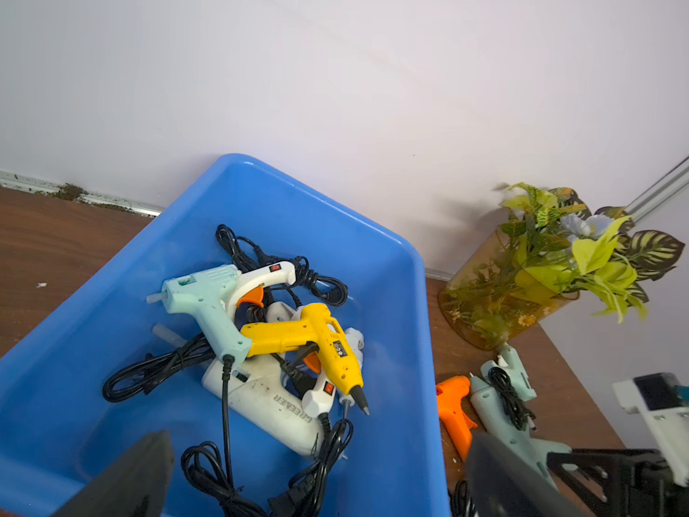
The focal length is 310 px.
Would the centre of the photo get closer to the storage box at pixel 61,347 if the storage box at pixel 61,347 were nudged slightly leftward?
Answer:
No.
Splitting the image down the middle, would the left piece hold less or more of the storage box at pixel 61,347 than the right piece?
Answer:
More.
